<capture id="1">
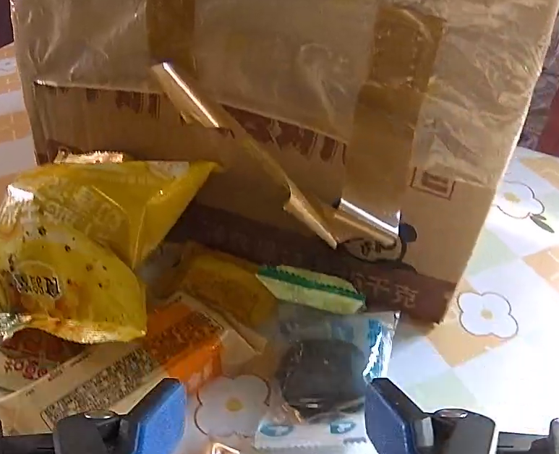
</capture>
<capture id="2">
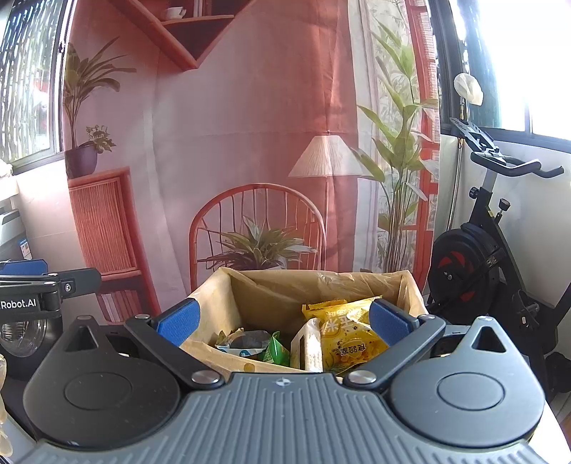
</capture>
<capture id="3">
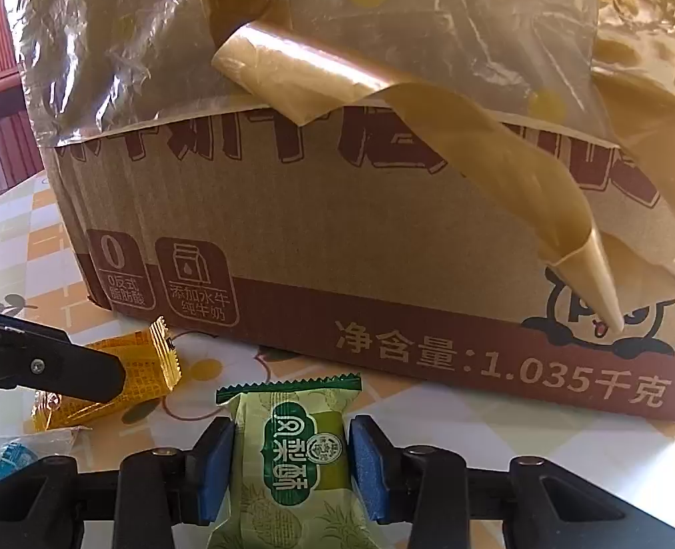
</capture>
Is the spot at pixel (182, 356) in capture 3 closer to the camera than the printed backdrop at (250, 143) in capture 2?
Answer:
Yes
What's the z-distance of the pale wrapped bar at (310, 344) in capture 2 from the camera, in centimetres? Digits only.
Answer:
29.1
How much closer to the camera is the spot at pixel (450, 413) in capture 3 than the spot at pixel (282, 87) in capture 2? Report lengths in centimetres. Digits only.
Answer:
45.7
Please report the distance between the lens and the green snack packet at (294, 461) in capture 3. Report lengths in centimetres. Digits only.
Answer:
12.0
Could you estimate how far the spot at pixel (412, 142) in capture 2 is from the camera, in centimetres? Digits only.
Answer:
79.5
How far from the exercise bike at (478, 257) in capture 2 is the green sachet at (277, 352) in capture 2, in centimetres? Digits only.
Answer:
106.6
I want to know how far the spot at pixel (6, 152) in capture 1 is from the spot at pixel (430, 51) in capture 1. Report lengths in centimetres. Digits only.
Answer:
35.4
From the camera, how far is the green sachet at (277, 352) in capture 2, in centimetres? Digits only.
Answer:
30.6
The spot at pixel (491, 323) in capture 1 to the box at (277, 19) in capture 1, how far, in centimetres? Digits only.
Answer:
20.9
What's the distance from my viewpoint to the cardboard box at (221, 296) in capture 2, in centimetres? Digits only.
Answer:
39.6
